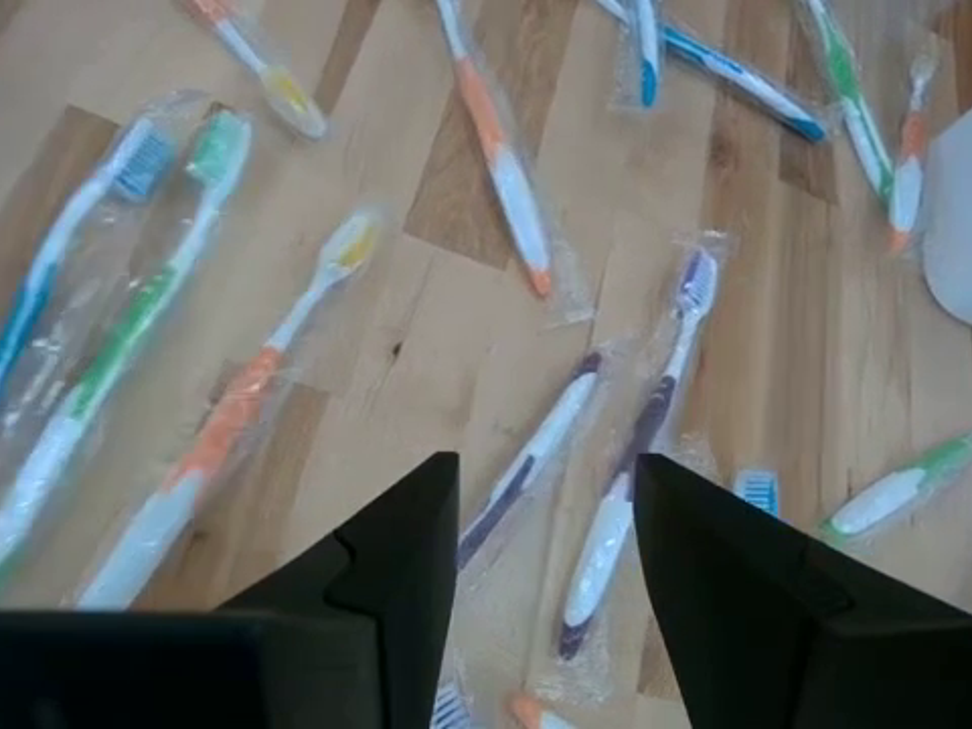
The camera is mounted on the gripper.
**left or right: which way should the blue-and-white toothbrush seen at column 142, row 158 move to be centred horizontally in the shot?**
Right.

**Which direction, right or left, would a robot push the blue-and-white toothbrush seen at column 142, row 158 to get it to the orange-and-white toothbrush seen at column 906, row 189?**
Right.

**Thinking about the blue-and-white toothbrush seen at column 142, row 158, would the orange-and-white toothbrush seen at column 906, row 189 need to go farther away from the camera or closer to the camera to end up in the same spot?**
Closer.

